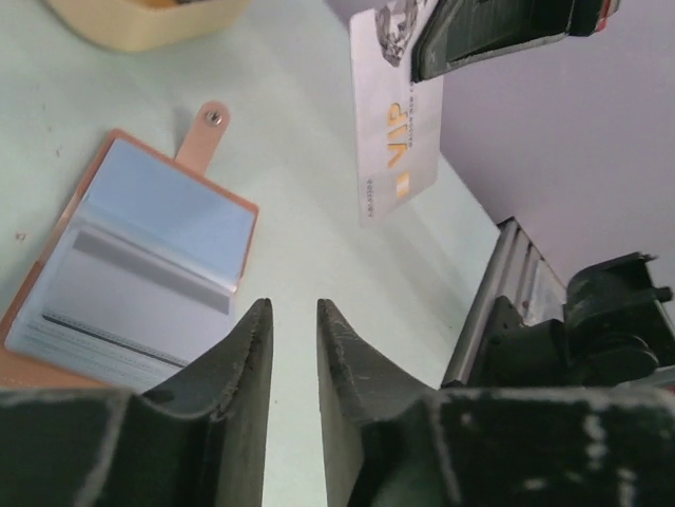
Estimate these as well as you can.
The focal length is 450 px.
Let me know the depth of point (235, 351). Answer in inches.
About 3.8 in from the camera.
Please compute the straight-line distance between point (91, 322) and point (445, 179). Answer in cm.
About 49.7 cm apart.
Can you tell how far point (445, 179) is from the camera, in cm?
It's about 60.1 cm away.
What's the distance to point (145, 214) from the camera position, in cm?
24.5 cm or so.
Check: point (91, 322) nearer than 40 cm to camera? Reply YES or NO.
YES
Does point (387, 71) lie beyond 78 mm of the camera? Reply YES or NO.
YES
